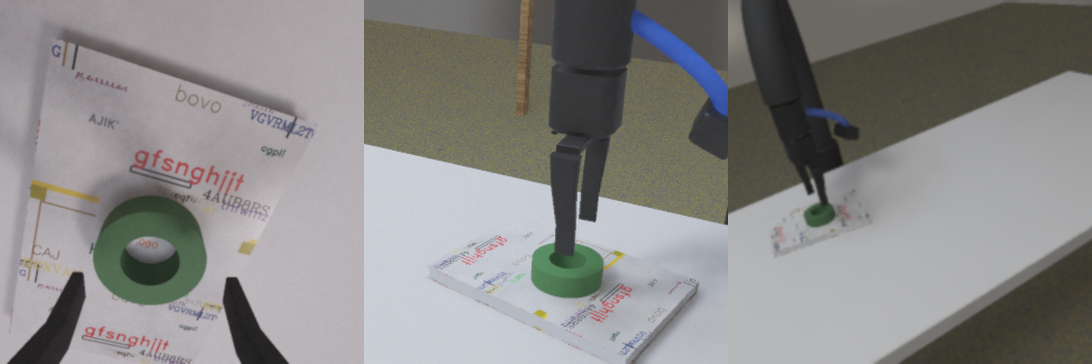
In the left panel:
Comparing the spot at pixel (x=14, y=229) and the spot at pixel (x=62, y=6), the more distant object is the spot at pixel (x=14, y=229).
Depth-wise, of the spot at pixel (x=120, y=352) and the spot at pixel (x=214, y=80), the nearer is the spot at pixel (x=214, y=80).
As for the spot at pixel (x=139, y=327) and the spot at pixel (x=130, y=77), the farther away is the spot at pixel (x=139, y=327).
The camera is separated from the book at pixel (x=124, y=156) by 14.4cm.
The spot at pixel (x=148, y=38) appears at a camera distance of 13.5cm.
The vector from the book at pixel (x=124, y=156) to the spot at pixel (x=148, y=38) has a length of 5.9cm.
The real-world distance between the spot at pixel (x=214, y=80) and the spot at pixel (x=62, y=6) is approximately 8.1cm.
